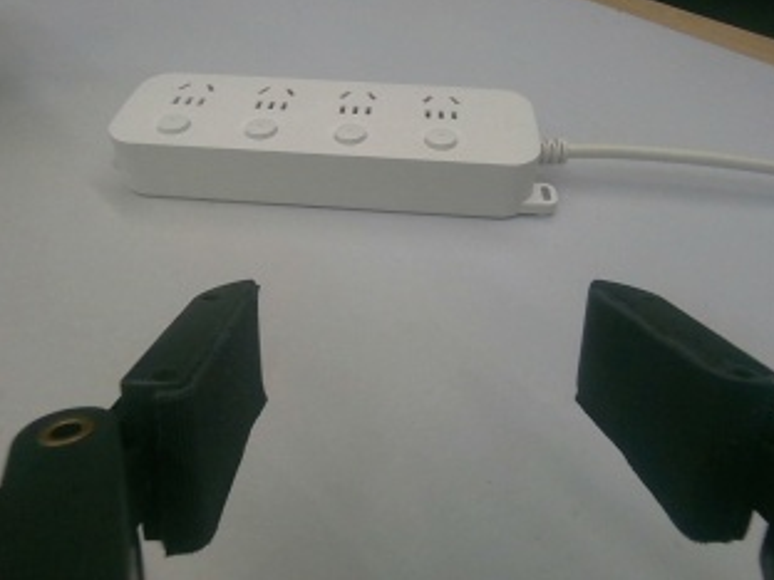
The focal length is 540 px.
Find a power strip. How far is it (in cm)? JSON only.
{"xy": [271, 140], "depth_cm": 24.7}
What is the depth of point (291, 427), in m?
0.183
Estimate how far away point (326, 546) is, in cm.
15.7
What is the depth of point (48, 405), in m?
0.188
